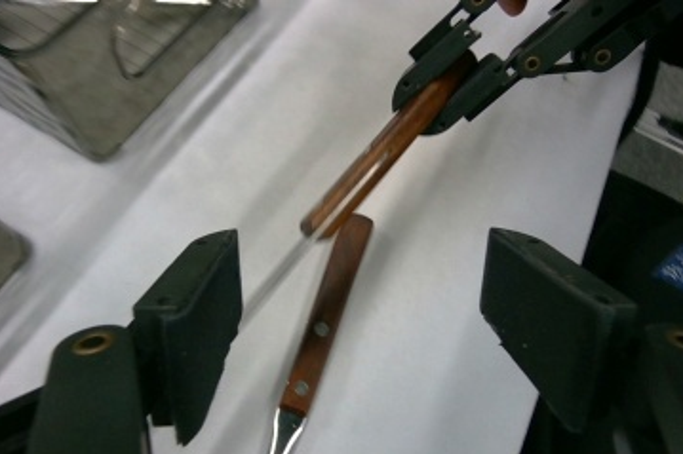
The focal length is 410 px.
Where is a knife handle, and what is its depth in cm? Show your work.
Location: (354, 232)
Edges: (293, 410), (360, 215)
Span in pixels = √((360 − 293)² + (410 − 215)²) = 206 px
True span ≈ 9.7 cm
Depth = focal length × true span ÷ span in pixels = 410 × 9.7 ÷ 206 = 19.3 cm
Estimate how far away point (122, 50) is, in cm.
18.0
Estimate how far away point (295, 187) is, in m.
0.223
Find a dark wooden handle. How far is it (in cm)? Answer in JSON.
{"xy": [408, 124], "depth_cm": 15.1}
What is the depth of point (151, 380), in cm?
6.6
